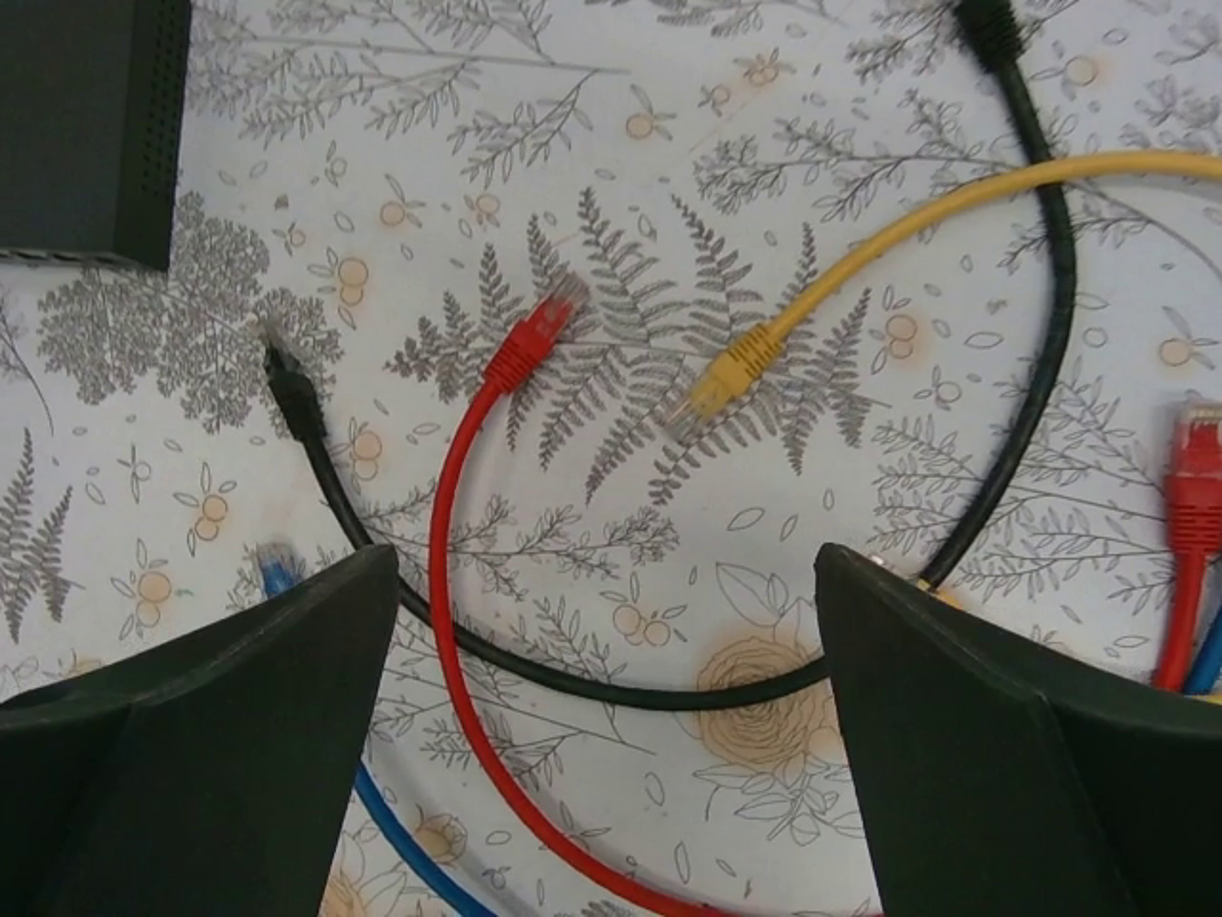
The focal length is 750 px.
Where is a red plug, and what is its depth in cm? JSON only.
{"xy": [527, 344], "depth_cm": 23.4}
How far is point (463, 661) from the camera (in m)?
0.248
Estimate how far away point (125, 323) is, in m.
0.268
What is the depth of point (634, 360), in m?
0.242
